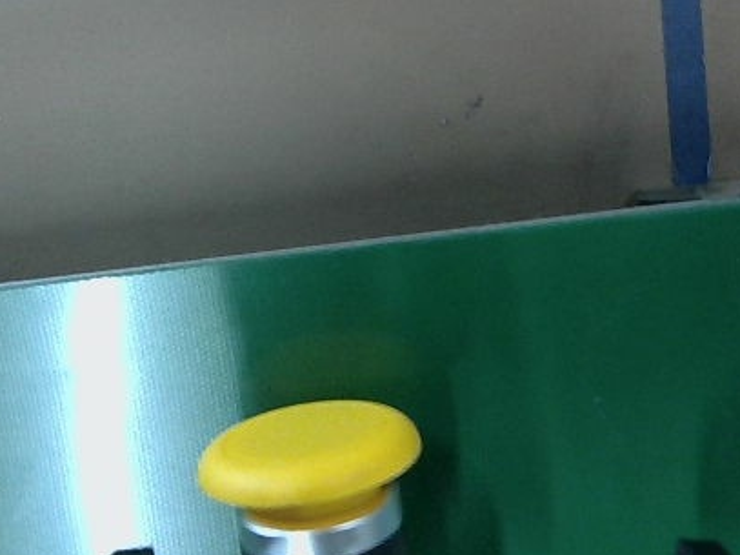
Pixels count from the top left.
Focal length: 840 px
camera to point (504, 415) distance pls
About 6.5 inches
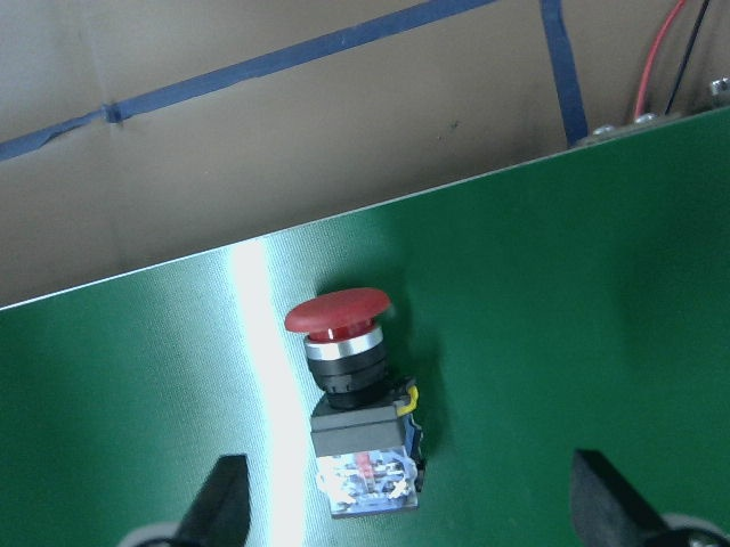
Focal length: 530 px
camera to point (218, 389) distance pls
About 8.9 inches
